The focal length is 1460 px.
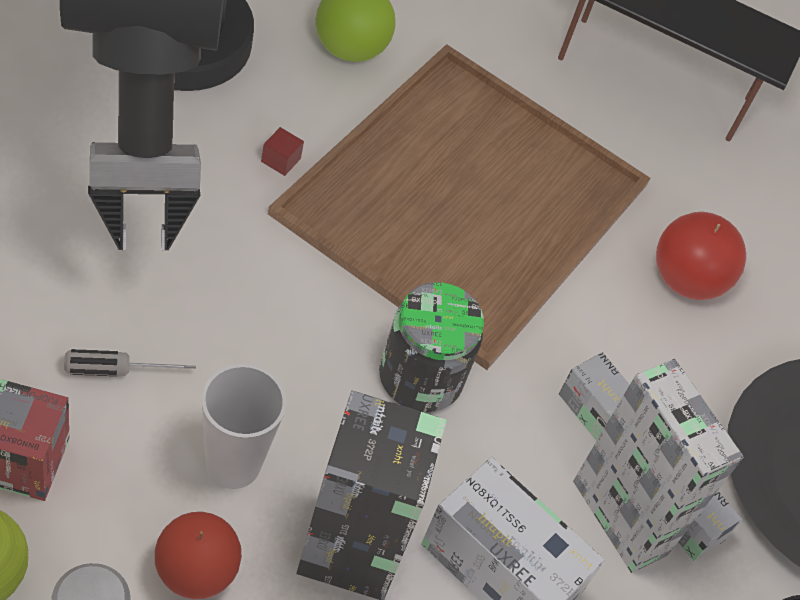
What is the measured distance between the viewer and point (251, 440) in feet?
3.697

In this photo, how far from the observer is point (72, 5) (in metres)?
1.075

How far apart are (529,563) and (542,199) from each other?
0.432 meters

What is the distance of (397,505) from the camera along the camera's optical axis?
1.046 metres

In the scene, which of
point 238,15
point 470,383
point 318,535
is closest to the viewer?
point 318,535

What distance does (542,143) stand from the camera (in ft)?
4.868

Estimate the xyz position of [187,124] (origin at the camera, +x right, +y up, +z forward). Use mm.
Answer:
(-206, 170, 1421)

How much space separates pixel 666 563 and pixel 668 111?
0.522 meters

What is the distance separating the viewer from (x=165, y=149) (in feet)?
3.827

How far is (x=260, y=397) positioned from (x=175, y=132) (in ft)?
1.152

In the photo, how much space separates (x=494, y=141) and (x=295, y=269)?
26.4cm

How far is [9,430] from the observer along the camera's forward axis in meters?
1.128

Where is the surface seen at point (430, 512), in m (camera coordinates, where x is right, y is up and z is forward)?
(0.026, -0.179, 1.231)

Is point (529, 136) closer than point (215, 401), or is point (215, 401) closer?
point (215, 401)

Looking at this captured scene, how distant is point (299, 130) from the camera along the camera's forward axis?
4.729ft

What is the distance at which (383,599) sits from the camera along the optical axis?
1.176 meters
